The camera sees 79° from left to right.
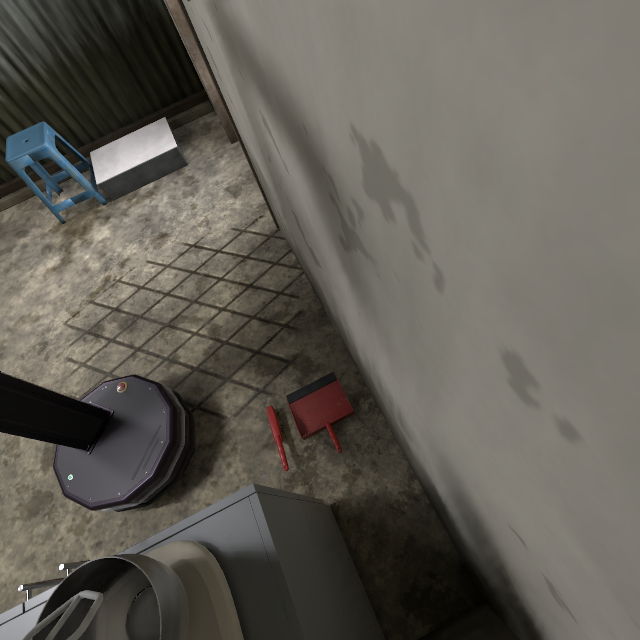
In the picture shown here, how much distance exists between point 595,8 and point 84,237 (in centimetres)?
290.4

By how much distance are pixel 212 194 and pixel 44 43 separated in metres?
1.248

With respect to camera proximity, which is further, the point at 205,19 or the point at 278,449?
the point at 278,449

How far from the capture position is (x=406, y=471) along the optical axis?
4.923 feet

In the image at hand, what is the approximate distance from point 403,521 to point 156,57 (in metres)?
3.030

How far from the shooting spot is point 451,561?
134.3 centimetres

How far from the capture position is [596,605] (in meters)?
0.332

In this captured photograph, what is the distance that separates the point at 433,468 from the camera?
0.897 m

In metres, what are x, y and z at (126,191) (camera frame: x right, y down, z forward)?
(-1.301, -0.864, 2.582)

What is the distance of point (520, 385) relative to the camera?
26.9cm

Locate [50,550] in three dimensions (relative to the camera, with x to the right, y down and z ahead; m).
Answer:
(-1.140, 0.975, 1.624)

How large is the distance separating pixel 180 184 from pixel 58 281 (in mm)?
967

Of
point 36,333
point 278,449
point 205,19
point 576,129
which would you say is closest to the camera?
point 576,129

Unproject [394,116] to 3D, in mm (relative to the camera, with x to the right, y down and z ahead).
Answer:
(50, -136, 256)

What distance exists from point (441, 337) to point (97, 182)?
2746mm

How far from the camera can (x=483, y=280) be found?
24.8 cm

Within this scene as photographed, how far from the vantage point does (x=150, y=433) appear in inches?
58.94

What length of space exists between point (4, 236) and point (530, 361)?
11.140 ft

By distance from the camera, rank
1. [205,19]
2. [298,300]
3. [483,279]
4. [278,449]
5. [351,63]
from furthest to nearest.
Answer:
[298,300]
[278,449]
[205,19]
[351,63]
[483,279]

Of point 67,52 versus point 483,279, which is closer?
point 483,279

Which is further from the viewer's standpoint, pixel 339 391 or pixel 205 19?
pixel 339 391

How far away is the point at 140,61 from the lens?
2494 mm

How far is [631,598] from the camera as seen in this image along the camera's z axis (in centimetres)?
26.4
